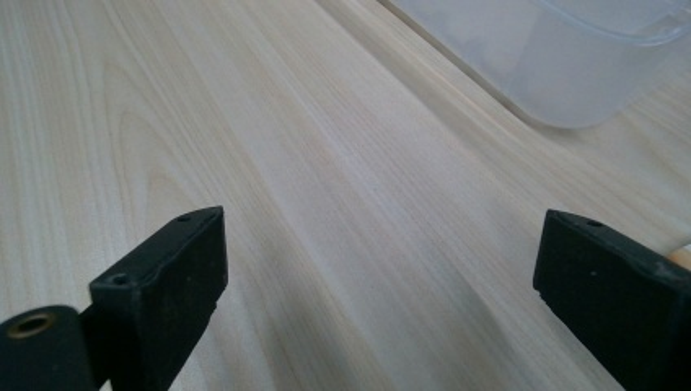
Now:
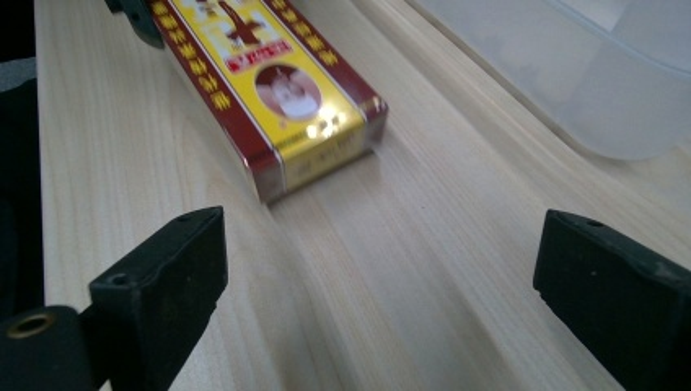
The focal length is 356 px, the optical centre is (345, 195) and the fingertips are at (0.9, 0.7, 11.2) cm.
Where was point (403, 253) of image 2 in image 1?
[356, 238]
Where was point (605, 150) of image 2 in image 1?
[554, 120]
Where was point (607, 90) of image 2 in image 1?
[549, 59]
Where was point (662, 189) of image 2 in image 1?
[608, 155]
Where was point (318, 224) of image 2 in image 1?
[267, 214]
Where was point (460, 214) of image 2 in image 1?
[413, 193]
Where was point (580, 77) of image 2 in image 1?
[524, 47]
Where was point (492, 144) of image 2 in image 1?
[444, 120]
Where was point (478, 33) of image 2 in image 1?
[425, 9]
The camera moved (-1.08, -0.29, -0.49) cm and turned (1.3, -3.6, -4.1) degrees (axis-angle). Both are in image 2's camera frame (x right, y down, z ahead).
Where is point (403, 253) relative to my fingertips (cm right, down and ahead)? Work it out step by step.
Same point in image 1: (356, 238)
Lens distortion: small
With the camera's turn undone = (356, 238) rotated by (-1.3, 3.6, 4.1) degrees = (375, 248)
Disparity in x = 375 - 403 = -28 px
Pixels from centre = 375 - 345 = 30 px
Depth = (focal length * move right - pixels from centre * move ahead) / disparity = (356 * (-1.08) - 30 * (-0.49)) / (-28) = (-384.48 - (-14.7)) / (-28) = -369.78 / (-28) = 13.2 cm
Right of the camera = (x - centre x) * depth / focal length = (403 - 345) * 13.2 / 356 = 2.2 cm
Down from the camera = (y - centre y) * depth / focal length = (253 - 195) * 13.2 / 356 = 2.2 cm
From the fingertips = (right, down, depth) - fingertips = (2.2, 2.2, 13.2) - (0.9, 0.7, 11.2) = (1.3, 1.5, 2.0) cm
Between the fingers? no
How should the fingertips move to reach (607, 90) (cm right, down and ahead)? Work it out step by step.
Same point in image 1: (549, 59)
Lens distortion: small
With the camera's turn undone = (549, 59) rotated by (-1.3, 3.6, 4.1) degrees = (587, 79)
Disparity in x = 587 - 607 = -20 px
Pixels from centre = 587 - 345 = 242 px
Depth = (focal length * move right - pixels from centre * move ahead) / disparity = (356 * (-1.08) - 242 * (-0.49)) / (-20) = (-384.48 - (-118.58)) / (-20) = -265.9 / (-20) = 13.3 cm
Right of the camera = (x - centre x) * depth / focal length = (607 - 345) * 13.3 / 356 = 9.8 cm
Down from the camera = (y - centre y) * depth / focal length = (90 - 195) * 13.3 / 356 = -3.9 cm
From the fingertips = (right, down, depth) - fingertips = (9.8, -3.9, 13.3) - (0.9, 0.7, 11.2) = (8.9, -4.6, 2.1) cm
Between the fingers? no
